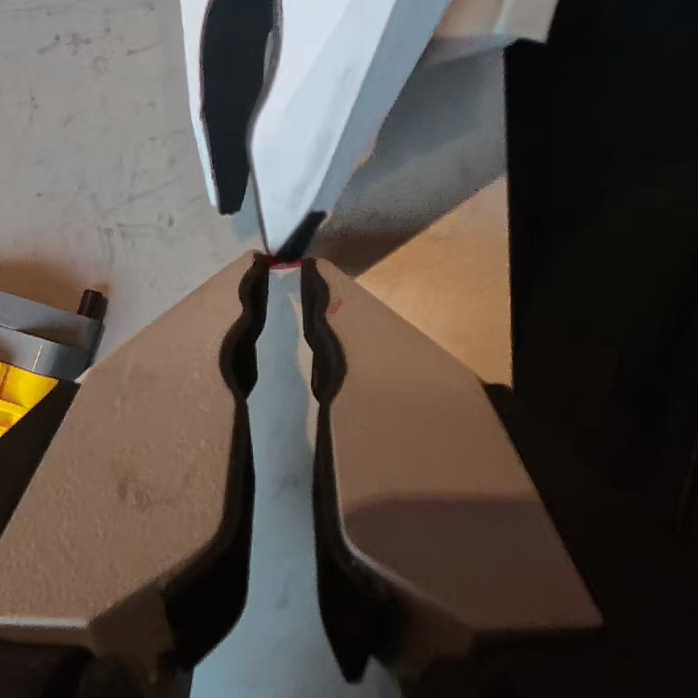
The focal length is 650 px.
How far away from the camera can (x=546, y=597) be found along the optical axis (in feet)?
0.230

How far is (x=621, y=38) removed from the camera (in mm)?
246

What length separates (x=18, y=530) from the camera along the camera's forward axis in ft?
0.233

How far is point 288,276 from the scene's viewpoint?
0.157 m

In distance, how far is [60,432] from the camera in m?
0.084

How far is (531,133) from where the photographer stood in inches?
9.69

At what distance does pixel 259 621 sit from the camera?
0.147 m

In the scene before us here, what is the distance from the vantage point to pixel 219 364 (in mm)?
97

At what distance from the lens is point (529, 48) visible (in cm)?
25.0
